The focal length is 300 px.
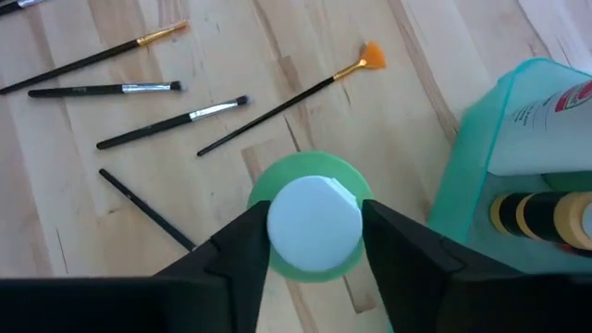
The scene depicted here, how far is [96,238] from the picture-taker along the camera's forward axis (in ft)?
0.798

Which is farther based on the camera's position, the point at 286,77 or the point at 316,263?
the point at 286,77

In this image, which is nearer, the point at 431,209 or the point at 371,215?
the point at 371,215

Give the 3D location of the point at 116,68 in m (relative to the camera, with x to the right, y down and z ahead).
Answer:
(-0.156, -0.083, 0.258)

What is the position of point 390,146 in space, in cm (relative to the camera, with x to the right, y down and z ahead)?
(7.9, -1.5, 24.8)

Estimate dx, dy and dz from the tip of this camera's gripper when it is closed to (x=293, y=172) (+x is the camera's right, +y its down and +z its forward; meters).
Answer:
(-0.011, -0.015, 0.007)

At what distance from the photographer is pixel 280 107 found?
251 mm

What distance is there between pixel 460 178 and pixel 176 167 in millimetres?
220

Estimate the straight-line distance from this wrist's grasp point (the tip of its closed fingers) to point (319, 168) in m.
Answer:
0.018

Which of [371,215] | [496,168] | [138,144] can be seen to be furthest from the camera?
[138,144]

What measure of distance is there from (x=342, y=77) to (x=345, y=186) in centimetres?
16.7

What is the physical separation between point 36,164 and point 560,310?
1.084 ft

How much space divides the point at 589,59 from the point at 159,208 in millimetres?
384

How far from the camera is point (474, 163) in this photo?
0.197 meters

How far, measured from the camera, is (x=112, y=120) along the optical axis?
25.3 cm

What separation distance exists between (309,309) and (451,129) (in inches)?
7.41

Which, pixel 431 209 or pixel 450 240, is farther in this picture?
pixel 431 209

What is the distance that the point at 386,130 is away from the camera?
0.819 feet

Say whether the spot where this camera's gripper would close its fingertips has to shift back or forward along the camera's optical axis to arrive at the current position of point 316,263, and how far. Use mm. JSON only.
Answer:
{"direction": "back", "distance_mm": 20}

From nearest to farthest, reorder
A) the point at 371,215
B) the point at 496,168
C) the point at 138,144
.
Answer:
the point at 371,215 < the point at 496,168 < the point at 138,144

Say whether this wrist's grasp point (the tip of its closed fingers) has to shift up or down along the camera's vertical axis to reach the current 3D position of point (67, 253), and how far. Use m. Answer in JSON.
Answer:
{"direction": "down", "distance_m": 0.055}

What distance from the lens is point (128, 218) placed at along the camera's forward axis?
0.803ft

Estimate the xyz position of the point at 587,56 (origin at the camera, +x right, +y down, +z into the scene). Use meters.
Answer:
(0.250, -0.092, 0.254)

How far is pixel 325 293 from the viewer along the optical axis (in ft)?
0.778

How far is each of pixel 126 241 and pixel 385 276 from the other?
22.8cm

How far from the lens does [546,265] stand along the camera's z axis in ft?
0.777

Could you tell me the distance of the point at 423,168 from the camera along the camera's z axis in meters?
0.246
